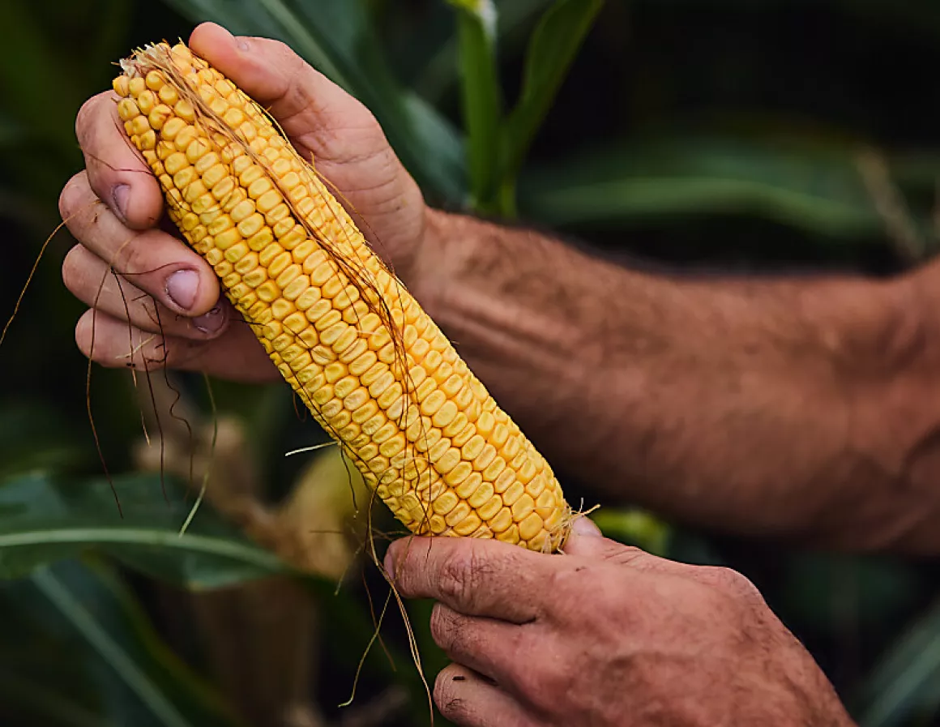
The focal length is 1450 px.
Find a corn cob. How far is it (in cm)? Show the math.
Pixel: (335, 310)
Endpoints: (129, 58), (531, 547)
Size in pixels = √((531 - 129)² + (547 - 58)²) = 633 px
True size ≈ 18.5 cm
Distance = focal length · true size / size in pixels = 1450 · 18.5 / 633 = 42.4 cm
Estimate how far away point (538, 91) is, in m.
0.584
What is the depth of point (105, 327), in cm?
47.7
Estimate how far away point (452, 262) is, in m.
0.555
